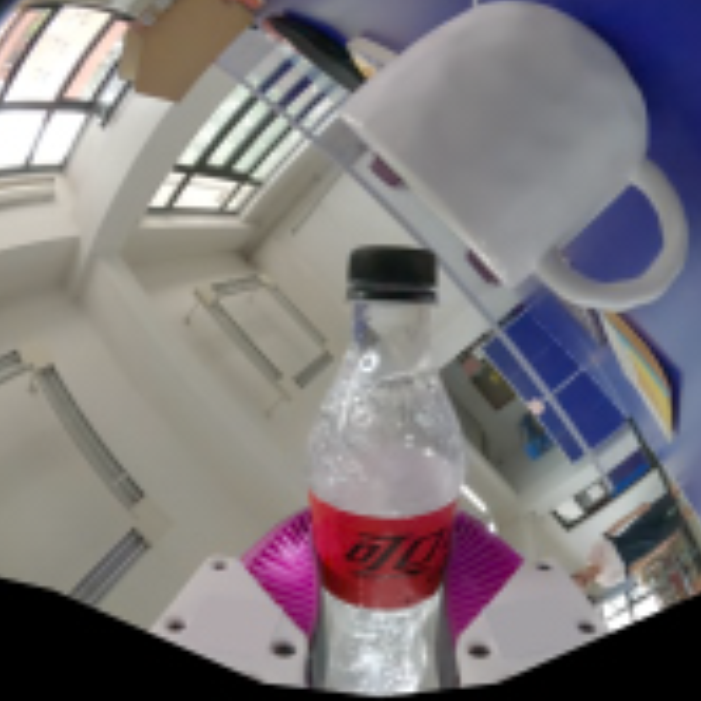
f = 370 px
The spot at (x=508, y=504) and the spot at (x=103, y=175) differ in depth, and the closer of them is the spot at (x=103, y=175).
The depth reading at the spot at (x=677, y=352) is 0.20m.
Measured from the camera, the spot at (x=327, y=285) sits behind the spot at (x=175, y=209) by 2.10m.
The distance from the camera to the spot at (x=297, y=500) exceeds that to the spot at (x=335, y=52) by 2.55m.
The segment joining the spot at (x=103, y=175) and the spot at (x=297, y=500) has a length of 3.40m.
